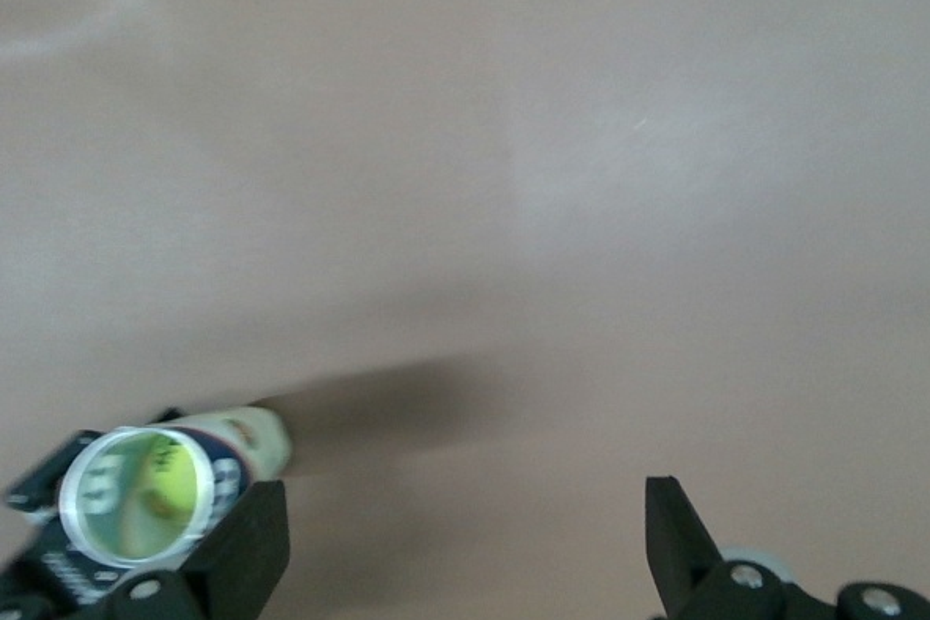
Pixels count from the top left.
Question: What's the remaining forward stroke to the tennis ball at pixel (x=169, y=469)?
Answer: About 225mm

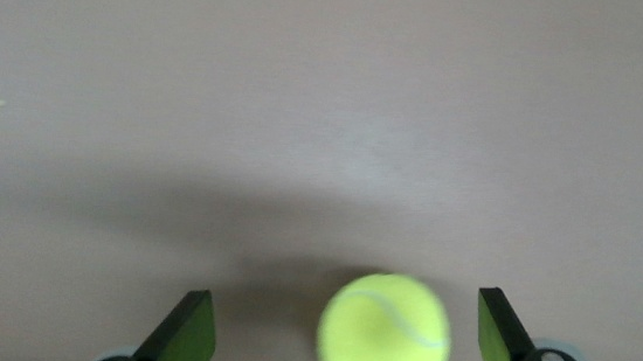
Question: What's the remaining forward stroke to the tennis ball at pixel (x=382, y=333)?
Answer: About 54mm

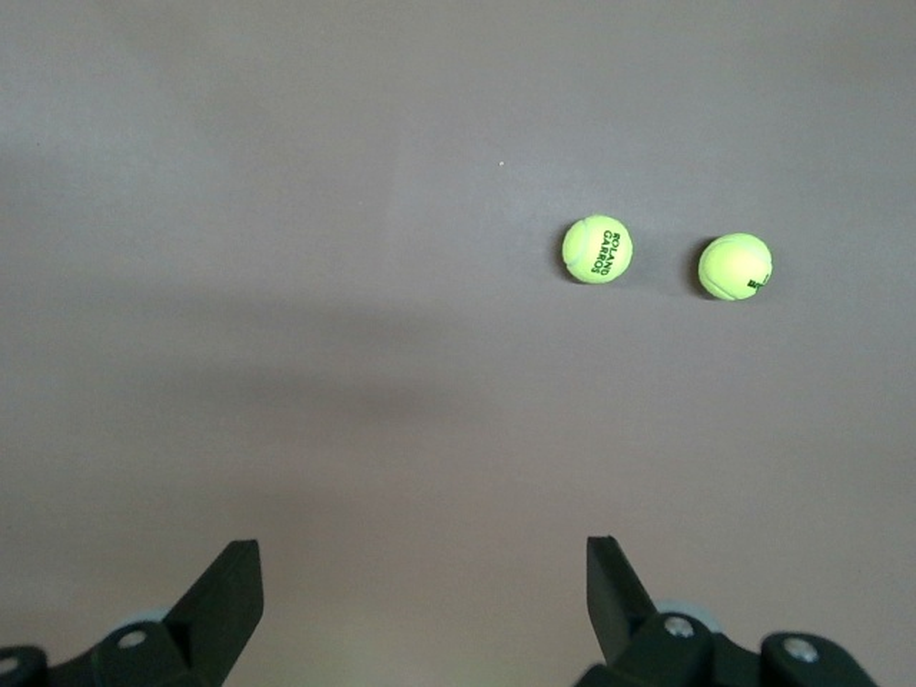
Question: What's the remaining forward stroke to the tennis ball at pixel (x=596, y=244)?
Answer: About 391mm

